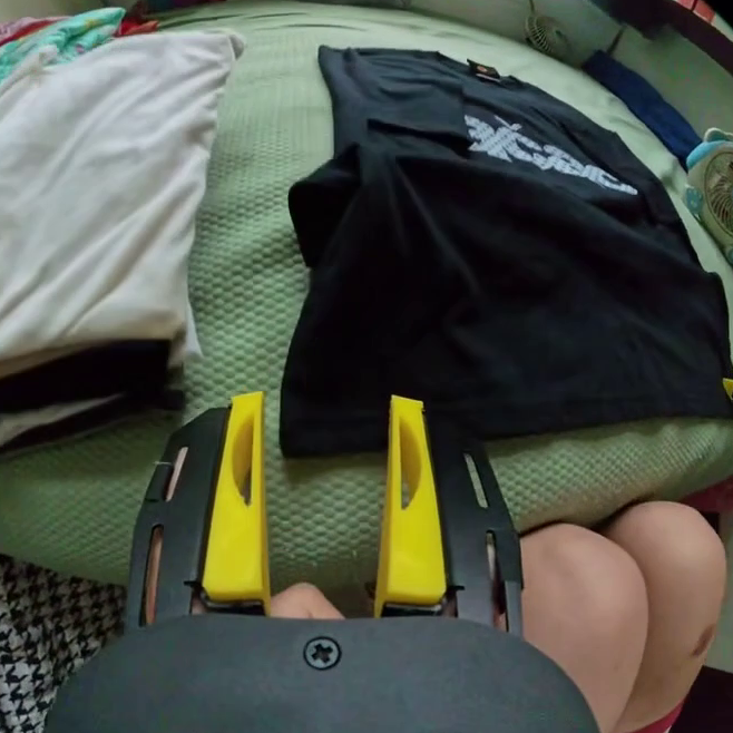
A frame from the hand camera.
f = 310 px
Depth estimate for the surface at column 244, row 361, please. Give it in millimetres. Just the number.
198
Can you tell if the surface at column 390, row 625 is closer to the camera than the surface at column 228, row 260?
yes
Does the gap between the lens and the surface at column 302, row 300 exceed 100 mm?
yes
dist the surface at column 302, row 300 to the surface at column 390, row 625? Give it in millimetres. Just the number.
204
